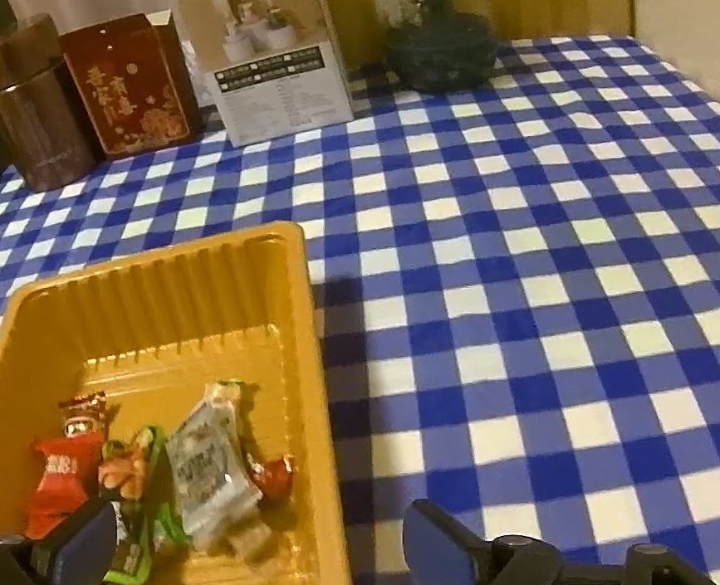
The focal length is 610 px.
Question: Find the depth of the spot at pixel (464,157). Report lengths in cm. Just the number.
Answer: 55

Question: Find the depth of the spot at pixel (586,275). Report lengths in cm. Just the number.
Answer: 41

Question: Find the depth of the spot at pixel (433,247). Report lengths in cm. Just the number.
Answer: 46

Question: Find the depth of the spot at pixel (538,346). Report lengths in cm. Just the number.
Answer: 37

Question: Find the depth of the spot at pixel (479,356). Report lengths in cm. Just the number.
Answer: 37

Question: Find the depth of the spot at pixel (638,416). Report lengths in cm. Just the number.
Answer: 32

